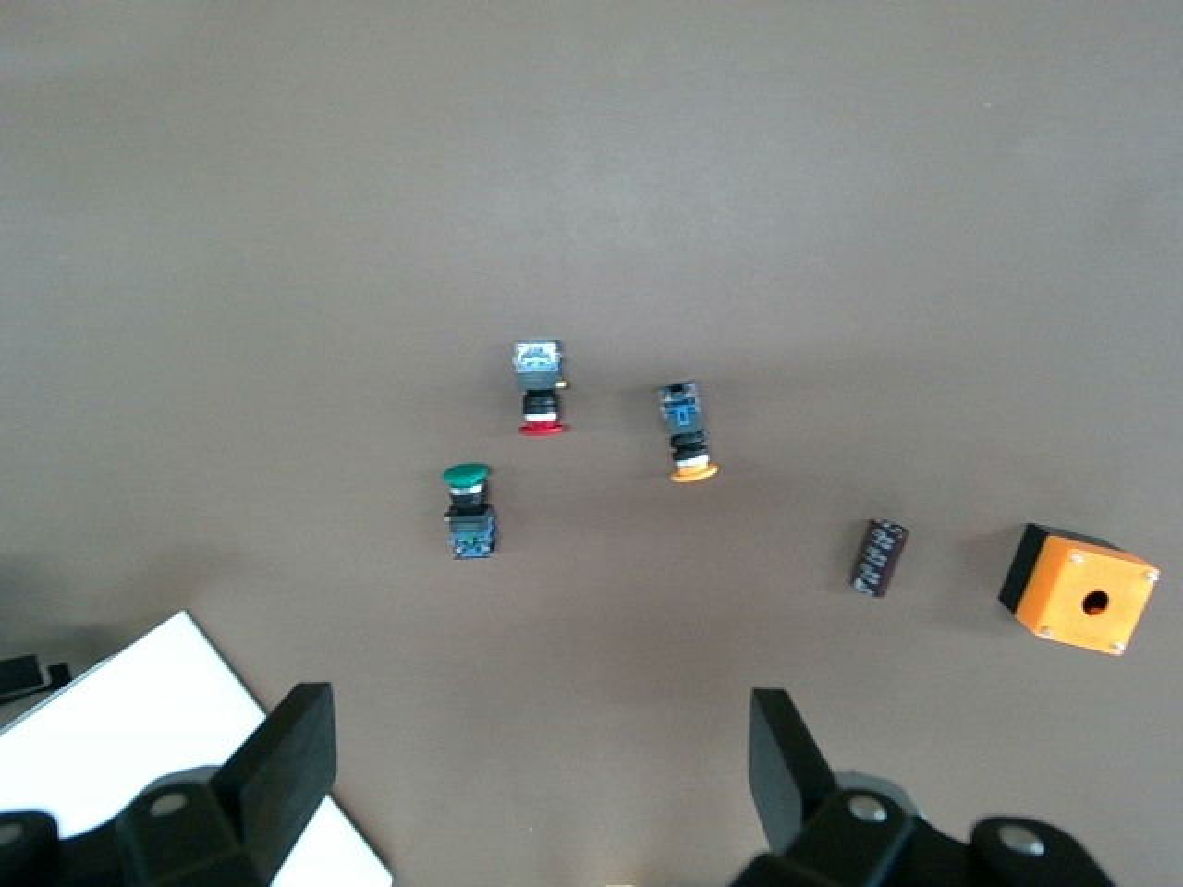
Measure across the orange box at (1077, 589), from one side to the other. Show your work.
Actual size ~ 8.8 cm
Edges: (1057, 640), (1097, 539)
Apparent size = sqrt((1097 - 1057)**2 + (640 - 539)**2) = 109 px
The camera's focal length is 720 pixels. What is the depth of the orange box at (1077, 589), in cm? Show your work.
Depth = focal length * actual size / apparent size = 720 * 8.8 / 109 = 58.1 cm
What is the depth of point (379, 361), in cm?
61.6
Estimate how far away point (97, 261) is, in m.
0.61
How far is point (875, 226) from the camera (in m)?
0.57
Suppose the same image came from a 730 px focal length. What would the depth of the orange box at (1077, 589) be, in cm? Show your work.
Depth = focal length * actual size / apparent size = 730 * 8.8 / 109 = 58.9 cm
